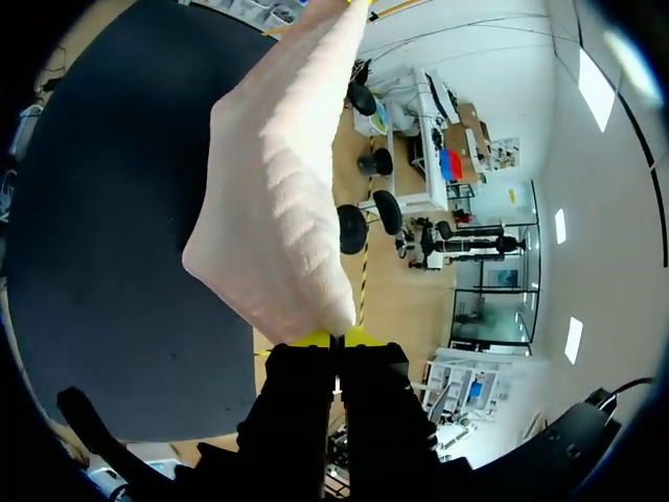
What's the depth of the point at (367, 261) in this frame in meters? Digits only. 1.91
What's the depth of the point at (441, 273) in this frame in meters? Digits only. 3.33
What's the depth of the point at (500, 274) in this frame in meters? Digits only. 3.40
